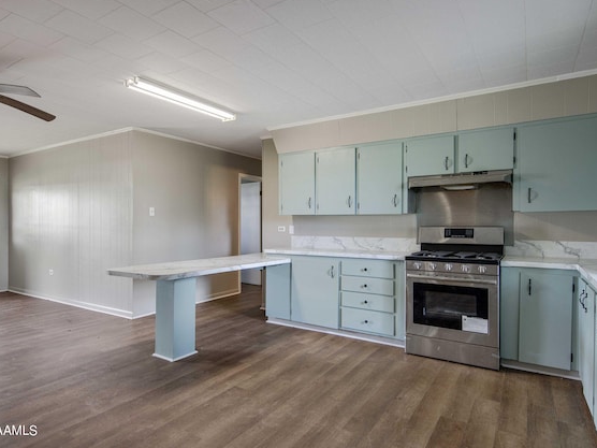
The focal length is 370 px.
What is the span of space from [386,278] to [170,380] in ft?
7.12

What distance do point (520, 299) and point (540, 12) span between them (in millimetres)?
2112

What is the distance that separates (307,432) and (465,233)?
8.30 feet

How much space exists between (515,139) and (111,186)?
4739 millimetres

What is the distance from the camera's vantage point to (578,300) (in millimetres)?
2911

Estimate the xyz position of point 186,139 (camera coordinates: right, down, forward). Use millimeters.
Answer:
(-1644, -1240, 5391)

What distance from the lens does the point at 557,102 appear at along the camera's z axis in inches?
127

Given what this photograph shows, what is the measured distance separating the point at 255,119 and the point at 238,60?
5.19 feet

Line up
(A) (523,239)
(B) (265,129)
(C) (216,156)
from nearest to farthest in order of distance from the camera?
(A) (523,239) < (B) (265,129) < (C) (216,156)

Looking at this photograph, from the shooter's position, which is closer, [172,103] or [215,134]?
[172,103]

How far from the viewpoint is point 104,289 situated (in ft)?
16.4

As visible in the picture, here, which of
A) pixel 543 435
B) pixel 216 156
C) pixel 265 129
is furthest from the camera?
pixel 216 156

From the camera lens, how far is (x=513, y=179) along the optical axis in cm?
344

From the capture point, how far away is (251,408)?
2.47m

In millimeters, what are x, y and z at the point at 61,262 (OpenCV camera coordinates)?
(-3646, 594, 5620)

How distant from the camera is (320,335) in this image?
4.08 m

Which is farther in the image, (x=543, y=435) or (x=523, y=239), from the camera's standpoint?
(x=523, y=239)

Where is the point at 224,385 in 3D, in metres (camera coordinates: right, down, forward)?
(-0.56, 1.22, 2.81)

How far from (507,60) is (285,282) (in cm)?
299

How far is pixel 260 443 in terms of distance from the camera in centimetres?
209

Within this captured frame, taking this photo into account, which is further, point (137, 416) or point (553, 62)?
point (553, 62)

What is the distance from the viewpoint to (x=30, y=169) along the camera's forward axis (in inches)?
243

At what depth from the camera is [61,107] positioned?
3.86m
